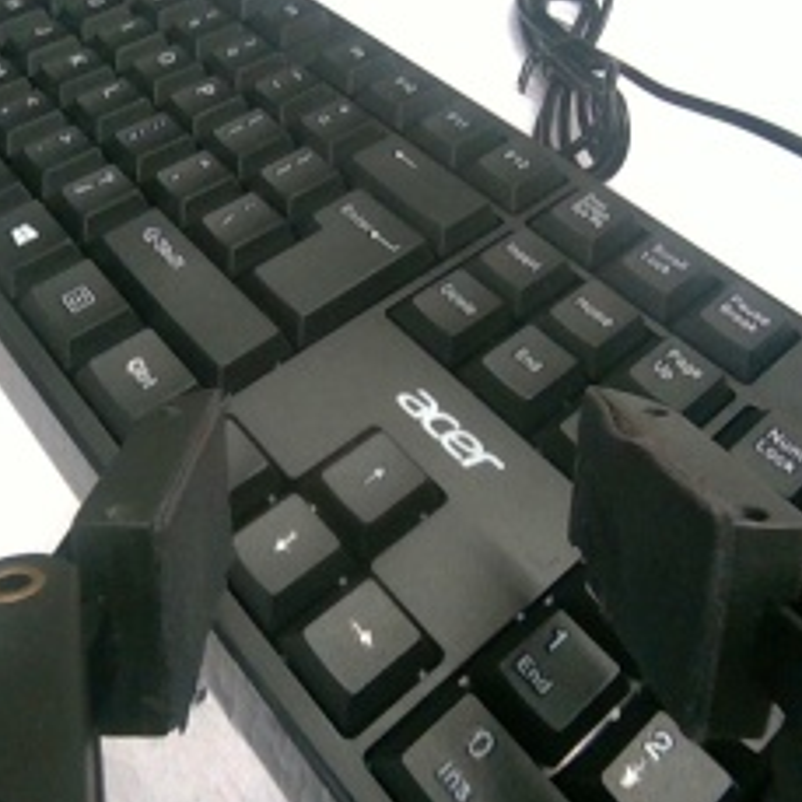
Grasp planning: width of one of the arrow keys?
1.6 cm.
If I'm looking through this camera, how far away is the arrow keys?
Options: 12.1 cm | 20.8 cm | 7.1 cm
12.1 cm
